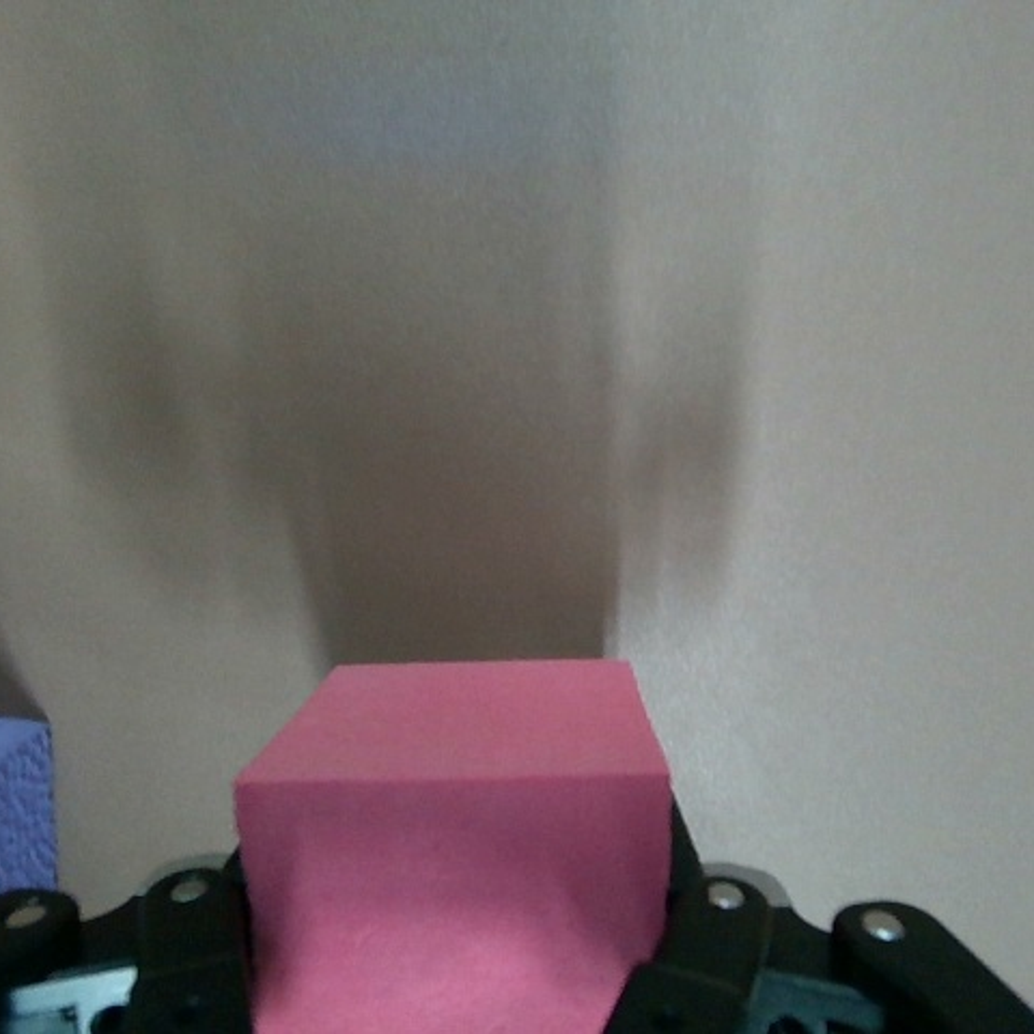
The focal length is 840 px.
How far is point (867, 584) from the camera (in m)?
0.19
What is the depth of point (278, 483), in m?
0.18
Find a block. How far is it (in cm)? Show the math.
Position in the image: (455, 823)
Edge pixels: (242, 847), (668, 847)
Span in pixels = 668 − 242 = 426 px
Real span ≈ 5.9 cm
Distance from the camera = focal length × real span ÷ span in pixels = 840 × 5.9 ÷ 426 = 11.6 cm
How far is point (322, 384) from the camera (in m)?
0.18
